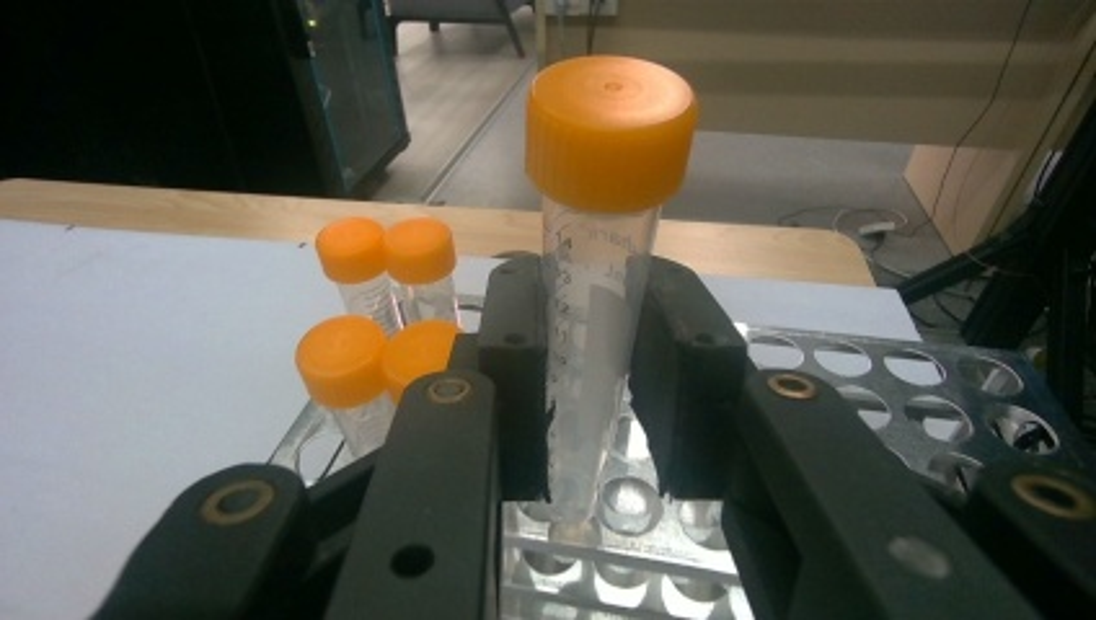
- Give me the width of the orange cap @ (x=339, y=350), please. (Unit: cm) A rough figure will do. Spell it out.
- Two centimetres
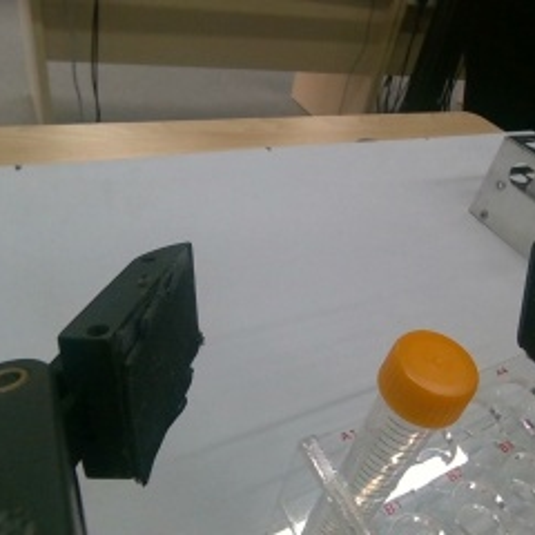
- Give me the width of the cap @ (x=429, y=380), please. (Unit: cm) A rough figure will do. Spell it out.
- Two centimetres
